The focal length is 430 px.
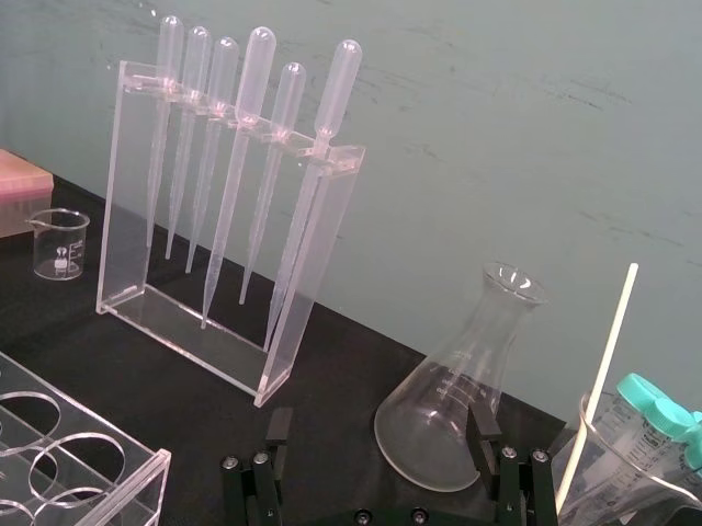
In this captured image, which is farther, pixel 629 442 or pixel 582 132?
pixel 582 132

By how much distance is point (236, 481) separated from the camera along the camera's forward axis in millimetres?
140

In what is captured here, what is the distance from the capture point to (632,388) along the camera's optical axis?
0.780 feet

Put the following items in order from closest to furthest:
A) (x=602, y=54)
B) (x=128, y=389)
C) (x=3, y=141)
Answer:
1. (x=128, y=389)
2. (x=602, y=54)
3. (x=3, y=141)

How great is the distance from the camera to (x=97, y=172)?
2.772 ft

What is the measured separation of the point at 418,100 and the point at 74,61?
645 mm

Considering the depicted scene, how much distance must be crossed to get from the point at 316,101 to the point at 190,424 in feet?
1.710

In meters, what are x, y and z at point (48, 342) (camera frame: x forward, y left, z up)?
(0.296, 0.212, -0.050)

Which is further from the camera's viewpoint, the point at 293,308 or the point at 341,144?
the point at 341,144

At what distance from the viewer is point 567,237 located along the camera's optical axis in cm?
57.6

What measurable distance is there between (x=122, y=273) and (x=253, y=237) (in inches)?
5.41

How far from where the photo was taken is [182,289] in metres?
0.401

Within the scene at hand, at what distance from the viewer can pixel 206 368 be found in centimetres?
32.0

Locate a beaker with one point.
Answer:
(625, 472)

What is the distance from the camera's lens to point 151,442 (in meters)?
0.255

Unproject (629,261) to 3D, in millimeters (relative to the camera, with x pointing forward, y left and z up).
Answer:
(559, -357, 11)

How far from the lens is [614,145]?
0.527 metres

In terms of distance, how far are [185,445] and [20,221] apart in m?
0.283
